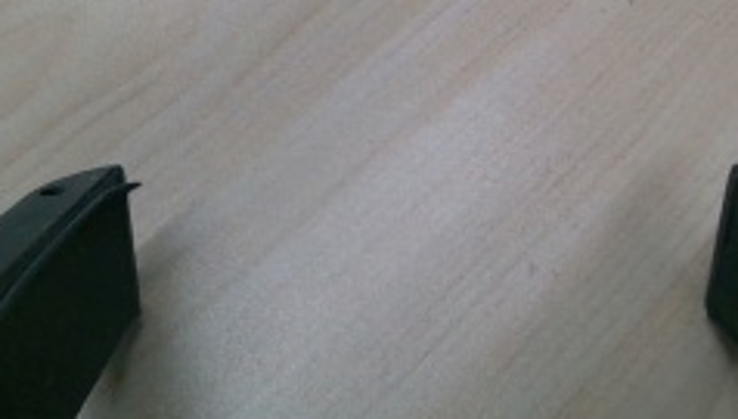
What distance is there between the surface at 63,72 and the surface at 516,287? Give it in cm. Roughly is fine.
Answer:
About 9 cm.
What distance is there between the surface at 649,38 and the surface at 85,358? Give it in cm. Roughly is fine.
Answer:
About 11 cm.
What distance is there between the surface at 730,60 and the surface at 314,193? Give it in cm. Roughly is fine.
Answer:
About 8 cm.
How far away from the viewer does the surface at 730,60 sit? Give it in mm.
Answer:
About 124 mm.
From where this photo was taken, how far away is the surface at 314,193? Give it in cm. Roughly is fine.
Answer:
About 11 cm.
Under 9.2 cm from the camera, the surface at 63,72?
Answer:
Nope.
